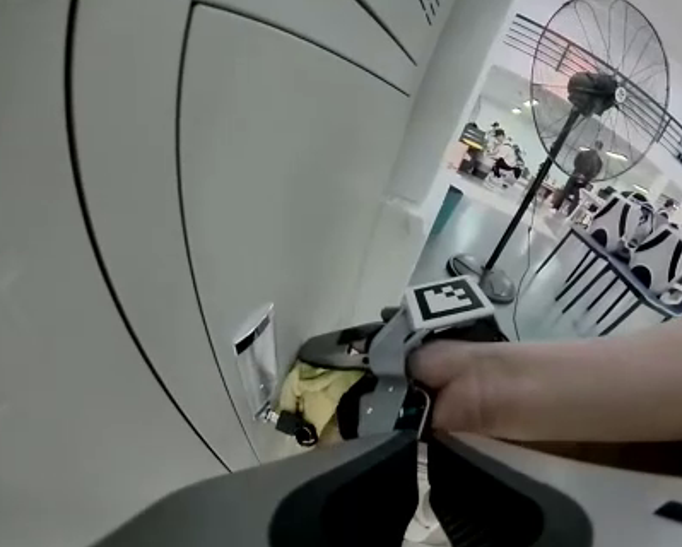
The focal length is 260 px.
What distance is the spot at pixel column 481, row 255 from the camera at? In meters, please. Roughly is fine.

1.54 m

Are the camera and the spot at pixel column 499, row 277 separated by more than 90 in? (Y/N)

N

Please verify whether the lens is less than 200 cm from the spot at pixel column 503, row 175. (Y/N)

N

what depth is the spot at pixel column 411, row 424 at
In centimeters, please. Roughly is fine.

15 cm

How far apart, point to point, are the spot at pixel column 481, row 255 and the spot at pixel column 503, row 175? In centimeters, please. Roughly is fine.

317 cm

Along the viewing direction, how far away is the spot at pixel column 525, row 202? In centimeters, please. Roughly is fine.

102 cm

